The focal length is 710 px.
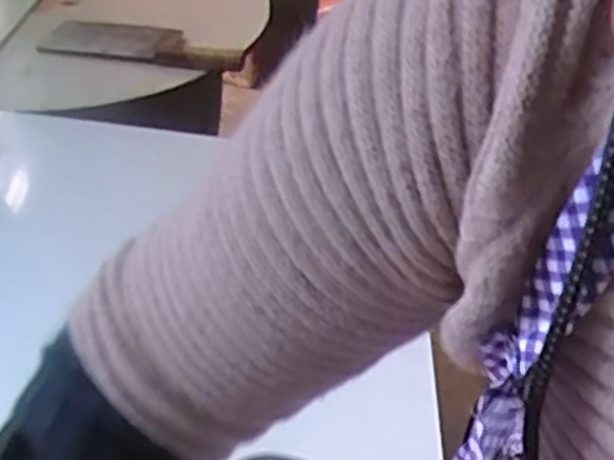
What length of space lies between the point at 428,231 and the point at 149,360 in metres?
0.134

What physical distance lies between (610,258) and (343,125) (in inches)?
3.29

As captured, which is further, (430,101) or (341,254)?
(341,254)

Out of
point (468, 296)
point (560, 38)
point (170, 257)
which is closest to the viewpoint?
point (560, 38)

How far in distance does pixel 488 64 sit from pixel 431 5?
24 mm

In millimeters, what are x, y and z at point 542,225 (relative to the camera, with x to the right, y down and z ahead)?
(64, -1, 198)

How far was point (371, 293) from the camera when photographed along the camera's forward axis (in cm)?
24.4

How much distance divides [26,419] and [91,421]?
3.3 centimetres

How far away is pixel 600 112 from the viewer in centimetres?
18.3

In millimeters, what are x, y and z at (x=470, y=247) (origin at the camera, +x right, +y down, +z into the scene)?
(47, 5, 206)

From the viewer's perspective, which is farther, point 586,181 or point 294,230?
point 294,230

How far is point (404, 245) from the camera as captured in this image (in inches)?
8.82

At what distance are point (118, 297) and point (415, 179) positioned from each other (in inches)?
5.90

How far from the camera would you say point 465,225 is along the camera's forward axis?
0.203 m

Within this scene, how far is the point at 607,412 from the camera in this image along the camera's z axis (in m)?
0.216

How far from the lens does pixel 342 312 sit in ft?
0.819

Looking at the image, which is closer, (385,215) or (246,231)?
(385,215)

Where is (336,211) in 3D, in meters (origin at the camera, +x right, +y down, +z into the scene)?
(0.009, -0.006, 0.227)

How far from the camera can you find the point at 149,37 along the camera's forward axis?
102.9 centimetres

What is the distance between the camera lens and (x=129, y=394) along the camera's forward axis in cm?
29.6

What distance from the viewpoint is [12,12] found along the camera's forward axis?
3.575 ft

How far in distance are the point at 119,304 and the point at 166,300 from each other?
2.7 cm

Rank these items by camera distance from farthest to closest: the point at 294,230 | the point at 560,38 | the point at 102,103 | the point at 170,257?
1. the point at 102,103
2. the point at 170,257
3. the point at 294,230
4. the point at 560,38
